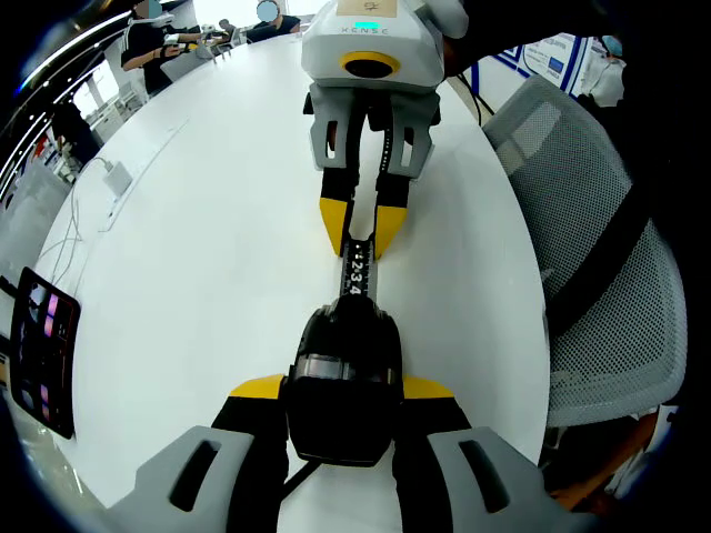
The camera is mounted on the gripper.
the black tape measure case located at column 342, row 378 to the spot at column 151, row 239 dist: 28.3 cm
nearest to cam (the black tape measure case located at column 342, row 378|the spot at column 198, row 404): the black tape measure case located at column 342, row 378
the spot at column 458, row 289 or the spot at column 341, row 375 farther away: the spot at column 458, row 289
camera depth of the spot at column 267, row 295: 18.4 cm
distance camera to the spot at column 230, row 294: 18.2 cm
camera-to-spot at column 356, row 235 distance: 20.7 cm
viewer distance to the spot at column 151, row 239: 20.9 cm
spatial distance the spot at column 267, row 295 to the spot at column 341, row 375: 12.8 cm
